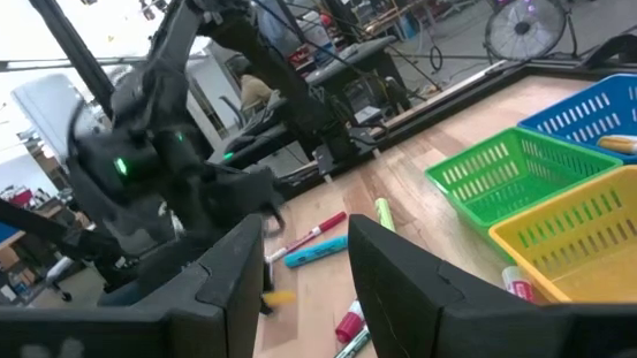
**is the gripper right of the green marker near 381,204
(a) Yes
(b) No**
b

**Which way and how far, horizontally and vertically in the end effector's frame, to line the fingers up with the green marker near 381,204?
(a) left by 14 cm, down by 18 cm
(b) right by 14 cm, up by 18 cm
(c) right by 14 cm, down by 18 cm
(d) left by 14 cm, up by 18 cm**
c

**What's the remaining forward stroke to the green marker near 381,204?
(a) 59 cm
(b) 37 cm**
b

